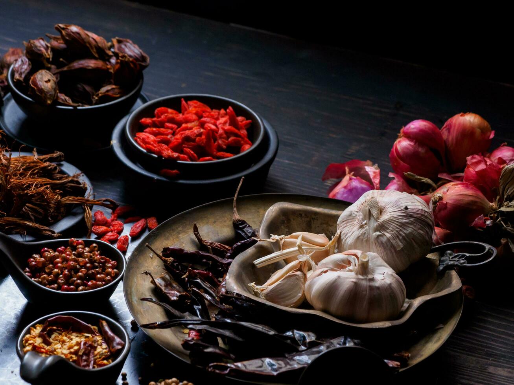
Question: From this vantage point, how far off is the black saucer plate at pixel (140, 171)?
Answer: Around 556 millimeters

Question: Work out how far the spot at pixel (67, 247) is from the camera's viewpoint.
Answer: Around 496 millimeters

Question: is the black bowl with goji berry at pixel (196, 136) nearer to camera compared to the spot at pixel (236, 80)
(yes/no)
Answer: Yes

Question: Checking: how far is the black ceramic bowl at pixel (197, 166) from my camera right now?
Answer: Around 550 millimeters

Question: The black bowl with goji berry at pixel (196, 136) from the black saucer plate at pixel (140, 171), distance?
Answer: Around 49 millimeters

